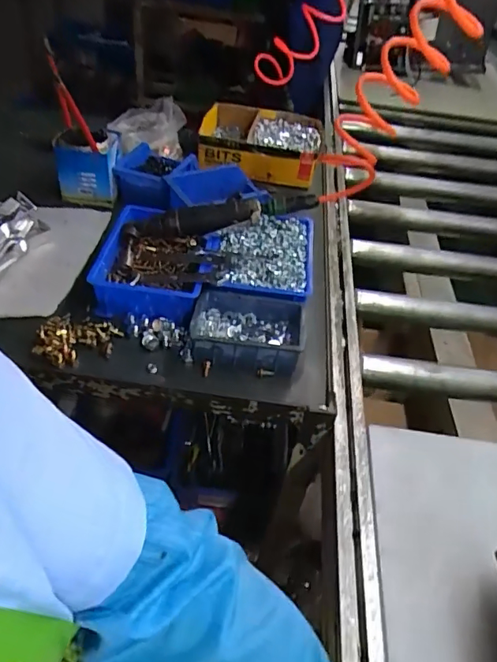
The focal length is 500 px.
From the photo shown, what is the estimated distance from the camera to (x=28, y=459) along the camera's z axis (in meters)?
0.235

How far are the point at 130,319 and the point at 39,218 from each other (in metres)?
0.272

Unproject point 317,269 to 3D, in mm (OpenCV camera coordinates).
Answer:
(117, -105, 844)

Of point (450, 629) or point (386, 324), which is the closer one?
point (450, 629)

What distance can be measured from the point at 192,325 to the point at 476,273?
585 mm

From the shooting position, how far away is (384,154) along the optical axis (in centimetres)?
127.1

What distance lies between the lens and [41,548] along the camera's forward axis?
0.231 meters

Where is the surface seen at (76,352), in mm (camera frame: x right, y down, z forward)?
(-216, 27, 625)

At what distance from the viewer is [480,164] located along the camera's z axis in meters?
1.239

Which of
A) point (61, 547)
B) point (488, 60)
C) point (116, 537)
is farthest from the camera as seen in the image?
point (488, 60)

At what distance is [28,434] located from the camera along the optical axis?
0.788 feet

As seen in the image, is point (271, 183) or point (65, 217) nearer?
point (65, 217)

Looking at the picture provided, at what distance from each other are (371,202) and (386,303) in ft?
1.150

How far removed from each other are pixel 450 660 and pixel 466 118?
4.404 ft

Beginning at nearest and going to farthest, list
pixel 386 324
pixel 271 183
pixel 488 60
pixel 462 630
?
1. pixel 462 630
2. pixel 271 183
3. pixel 386 324
4. pixel 488 60

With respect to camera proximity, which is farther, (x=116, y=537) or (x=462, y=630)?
(x=462, y=630)

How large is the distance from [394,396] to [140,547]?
3.330ft

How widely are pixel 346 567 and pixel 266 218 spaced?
505mm

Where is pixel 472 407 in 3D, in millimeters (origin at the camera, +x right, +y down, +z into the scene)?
(363, 123, 807)

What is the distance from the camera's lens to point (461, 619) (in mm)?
506

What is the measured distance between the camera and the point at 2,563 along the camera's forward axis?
213mm

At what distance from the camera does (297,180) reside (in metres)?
1.023

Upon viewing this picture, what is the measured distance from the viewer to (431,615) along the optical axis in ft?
1.683
